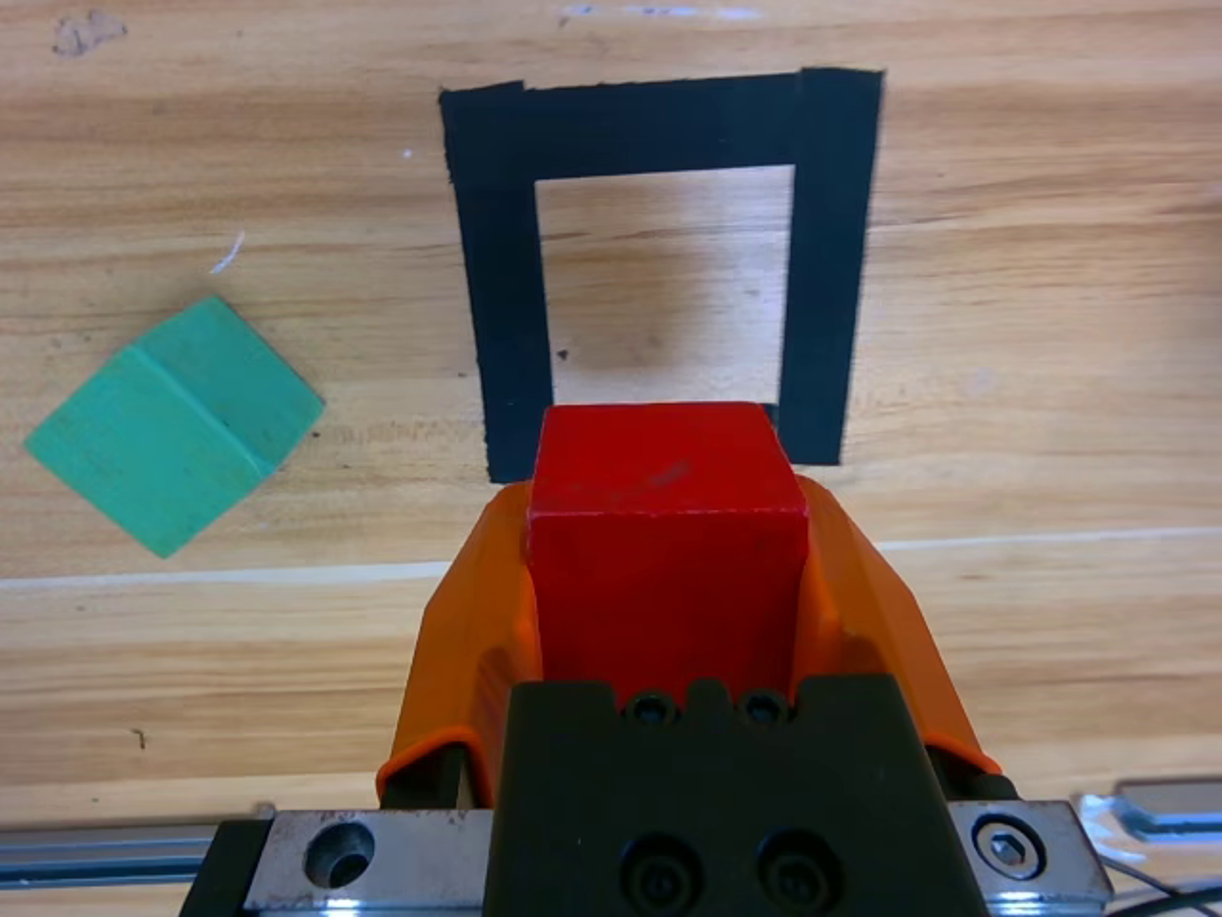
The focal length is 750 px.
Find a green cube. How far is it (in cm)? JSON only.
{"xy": [174, 423], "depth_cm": 16.5}
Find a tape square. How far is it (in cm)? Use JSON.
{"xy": [493, 268], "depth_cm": 19.1}
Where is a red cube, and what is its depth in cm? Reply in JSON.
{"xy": [667, 537], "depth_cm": 10.7}
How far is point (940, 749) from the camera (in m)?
0.08
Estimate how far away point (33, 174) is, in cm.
17.9
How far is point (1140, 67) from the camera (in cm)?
17.1
